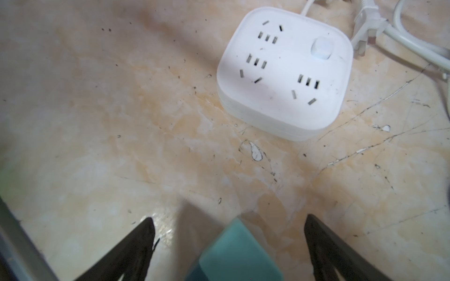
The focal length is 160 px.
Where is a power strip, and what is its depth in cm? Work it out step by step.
Position in the image: (285, 66)
Endpoints: (224, 51), (344, 95)
Apparent span = sqrt((344 - 224)^2 + (95 - 51)^2) = 128 px
Actual span: about 9.8 cm
Distance = focal length * actual span / apparent span = 160 * 9.8 / 128 = 12.2 cm
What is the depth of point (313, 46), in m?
0.13
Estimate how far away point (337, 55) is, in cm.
12.7
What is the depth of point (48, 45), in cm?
17.2
